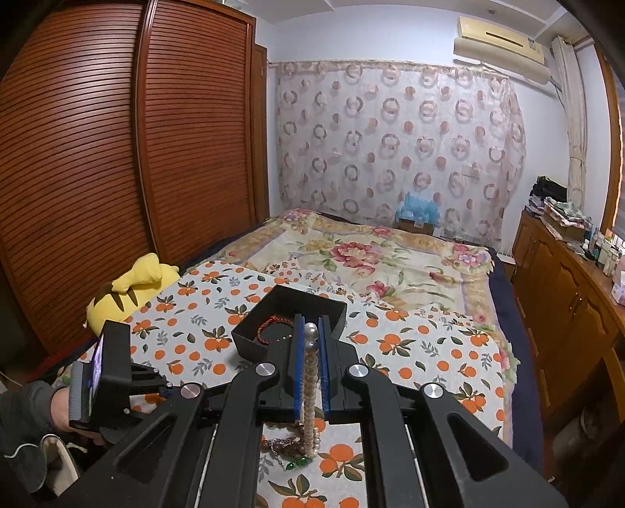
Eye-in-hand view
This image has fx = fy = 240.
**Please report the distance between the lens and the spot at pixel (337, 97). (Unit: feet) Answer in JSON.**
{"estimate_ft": 6}

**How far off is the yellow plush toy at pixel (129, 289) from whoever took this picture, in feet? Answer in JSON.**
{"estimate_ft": 2}

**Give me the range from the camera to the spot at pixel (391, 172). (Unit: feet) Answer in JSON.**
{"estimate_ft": 6}

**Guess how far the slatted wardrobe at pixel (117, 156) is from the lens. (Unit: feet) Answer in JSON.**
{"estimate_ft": 2}

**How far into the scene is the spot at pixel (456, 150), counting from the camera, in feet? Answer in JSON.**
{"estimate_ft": 5}

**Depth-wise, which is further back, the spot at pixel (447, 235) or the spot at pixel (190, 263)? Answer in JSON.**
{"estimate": "spot at pixel (447, 235)"}

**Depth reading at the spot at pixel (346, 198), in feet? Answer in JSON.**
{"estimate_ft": 7}

